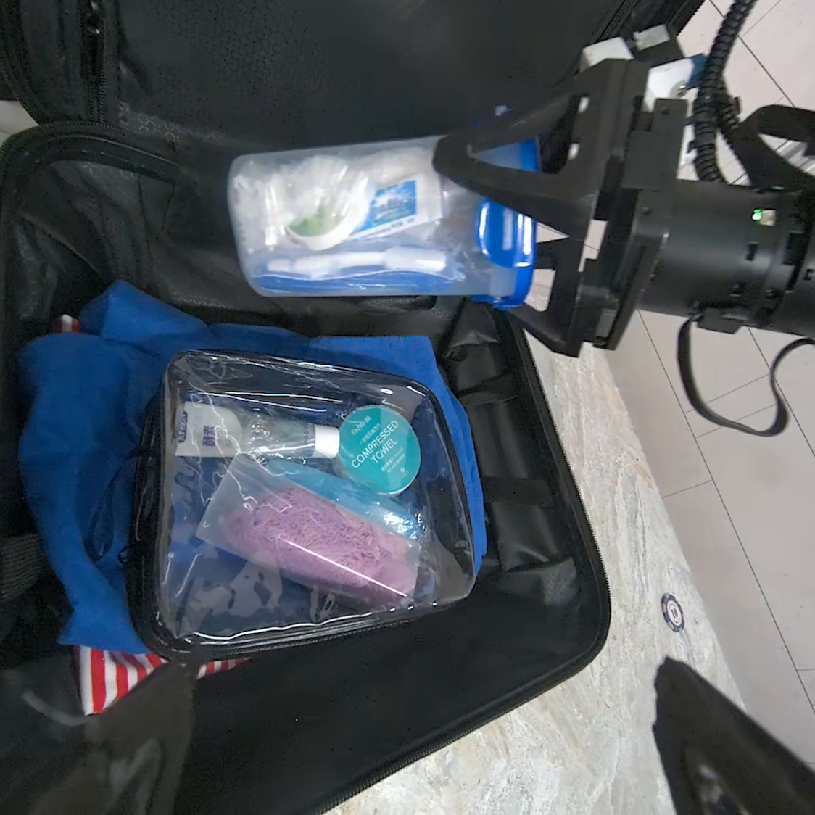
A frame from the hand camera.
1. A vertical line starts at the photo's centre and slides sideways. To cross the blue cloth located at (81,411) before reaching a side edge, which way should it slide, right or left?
left
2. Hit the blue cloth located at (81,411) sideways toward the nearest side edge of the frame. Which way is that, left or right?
left
